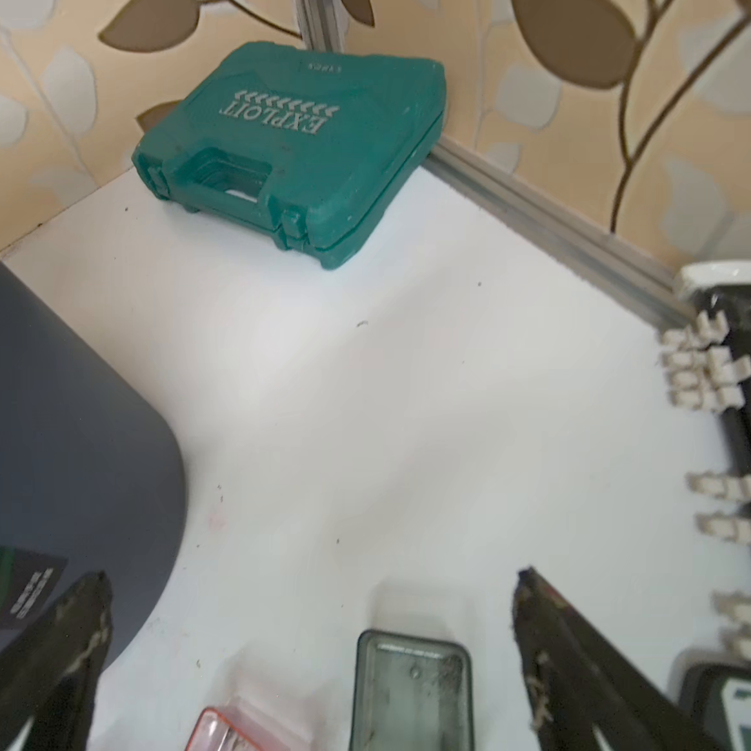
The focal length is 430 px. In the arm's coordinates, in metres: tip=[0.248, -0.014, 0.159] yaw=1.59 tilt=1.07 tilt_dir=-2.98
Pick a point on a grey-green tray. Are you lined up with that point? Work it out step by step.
Grey-green tray: at (412, 687)
Going straight down, the gripper lands at: (391, 638)
Gap right in the image ≈ 0.009 m
Gap up in the image ≈ -0.018 m
Image right, in the arm's axes = (cos(yaw), sin(yaw)) = (cos(1.59), sin(1.59)) = (-0.019, 1.000)
Image up, in the arm's axes = (-sin(yaw), cos(yaw)) = (-1.000, -0.019)
Move = gap right · image right + gap up · image up = 0.009 · (-0.019, 1.000) + (-0.018) · (-1.000, -0.019) = (0.018, 0.009) m
Goal = tip + move = (0.248, -0.014) + (0.018, 0.009) = (0.266, -0.005) m
Distance to move = √(0.018² + 0.009²) = 0.02012 m
Lined up (within 0.02 m)? 0.02012 ≥ 0.02, so no
